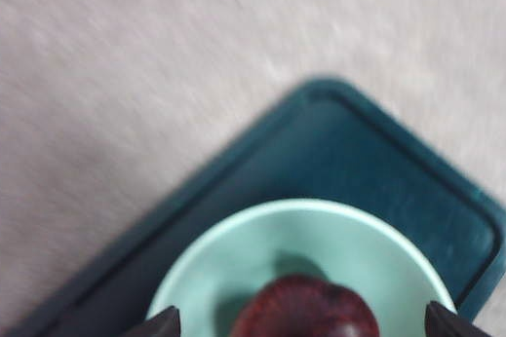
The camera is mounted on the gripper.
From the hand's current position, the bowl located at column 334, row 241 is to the right.
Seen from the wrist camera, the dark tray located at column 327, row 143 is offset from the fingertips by 0.5 inches right.
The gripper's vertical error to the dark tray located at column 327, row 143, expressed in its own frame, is 0.6 inches up.
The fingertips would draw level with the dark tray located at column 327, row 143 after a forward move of 6.3 inches.
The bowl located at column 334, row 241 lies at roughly 8.3 inches from the camera.
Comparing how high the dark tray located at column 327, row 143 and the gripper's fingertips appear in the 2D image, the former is higher.
